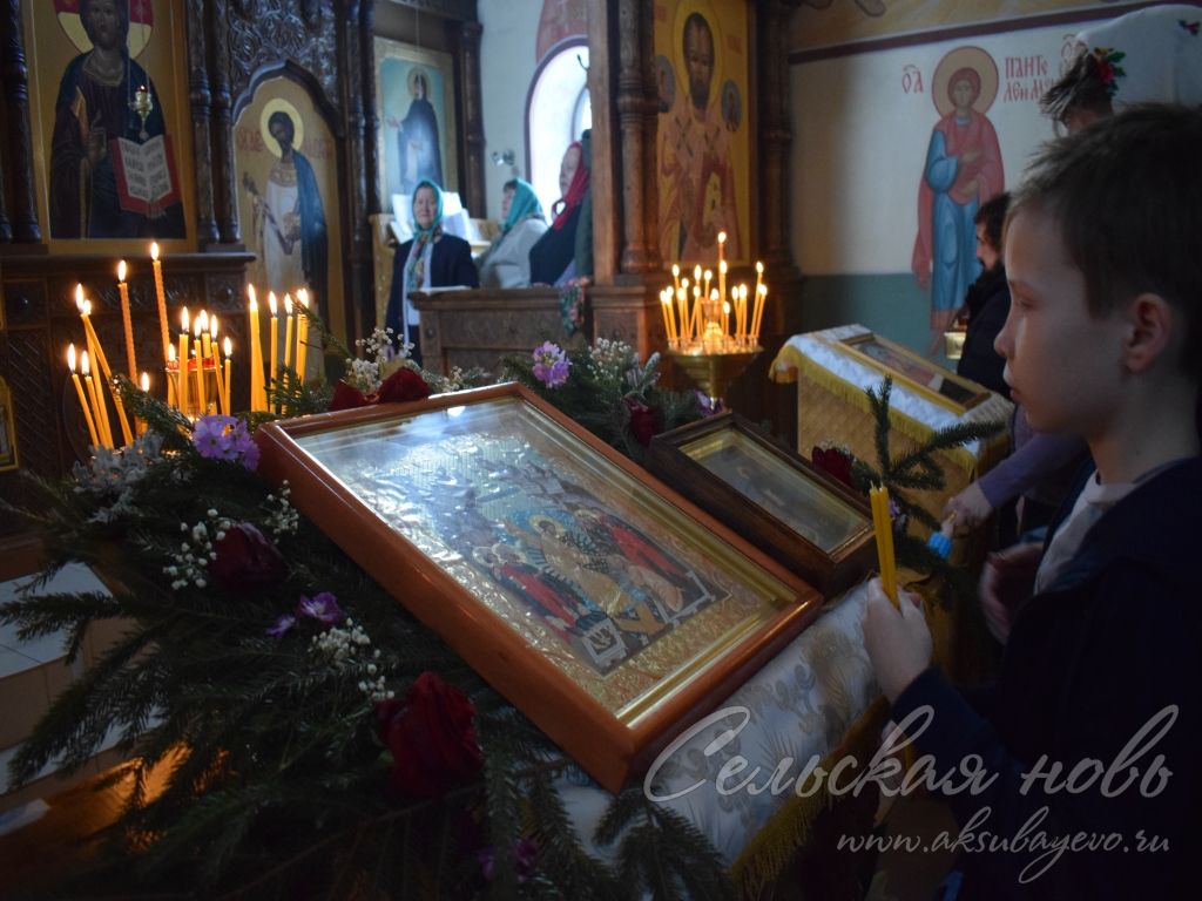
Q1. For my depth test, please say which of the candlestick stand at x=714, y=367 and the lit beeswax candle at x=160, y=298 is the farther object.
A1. the candlestick stand

